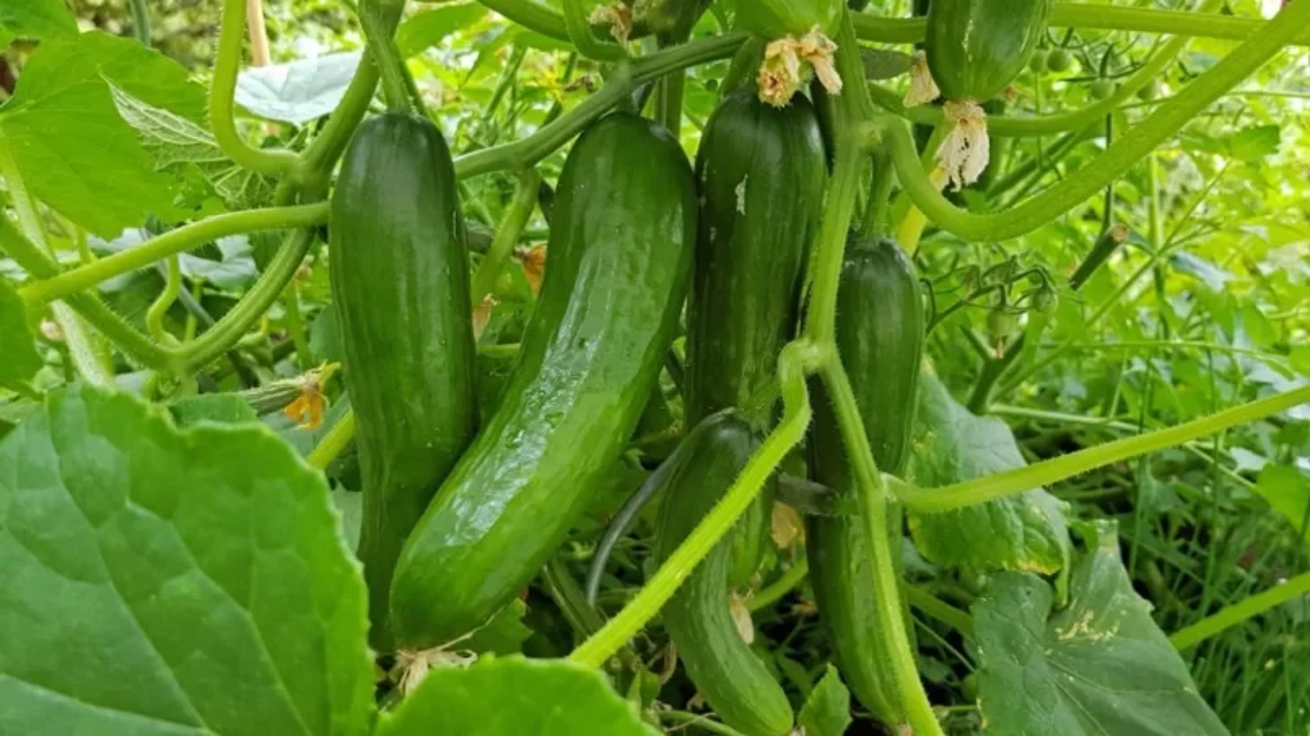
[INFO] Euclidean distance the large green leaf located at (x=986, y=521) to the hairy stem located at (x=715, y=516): 0.20 meters
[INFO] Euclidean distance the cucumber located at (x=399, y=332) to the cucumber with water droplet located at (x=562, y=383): 0.05 meters
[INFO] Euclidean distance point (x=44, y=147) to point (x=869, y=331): 0.29 meters
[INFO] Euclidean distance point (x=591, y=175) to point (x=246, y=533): 0.18 meters
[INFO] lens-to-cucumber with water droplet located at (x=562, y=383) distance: 0.52 meters
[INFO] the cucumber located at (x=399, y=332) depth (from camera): 0.51 meters
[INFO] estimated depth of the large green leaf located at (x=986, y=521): 0.64 meters
